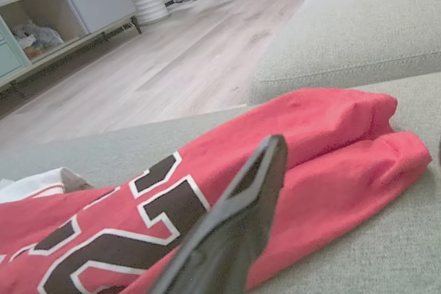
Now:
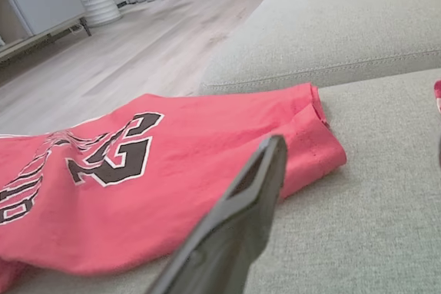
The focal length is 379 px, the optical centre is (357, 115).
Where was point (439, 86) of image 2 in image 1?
out of view
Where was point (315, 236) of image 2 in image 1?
[391, 238]
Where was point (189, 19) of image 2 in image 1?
[233, 16]
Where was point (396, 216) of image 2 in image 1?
out of view
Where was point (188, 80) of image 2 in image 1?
[233, 75]
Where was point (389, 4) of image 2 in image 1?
out of view
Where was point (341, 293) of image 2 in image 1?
out of view
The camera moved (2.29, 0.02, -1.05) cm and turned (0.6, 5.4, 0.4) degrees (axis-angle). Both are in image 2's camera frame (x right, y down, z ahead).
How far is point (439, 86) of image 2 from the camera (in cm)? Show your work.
Match in image 1: out of view, so can't triangulate
Estimated depth ≈ 28.1 cm
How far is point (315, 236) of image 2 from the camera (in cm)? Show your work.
Match in image 1: (391, 238)
Lens distortion: small
Corrected for the turn = (391, 238) rotated by (-0.6, -5.4, -0.4) degrees = (356, 242)
Disparity in x = 356 − 315 = 41 px
Pixels from centre = 356 − 357 = -1 px
Depth = (focal length × move right − pixels from centre × move ahead) / disparity = (379 × 2.29 − (-1) × (-1.05)) / 41 = (867.91 − 1.05) / 41 = 866.86 / 41 = 21.1 cm
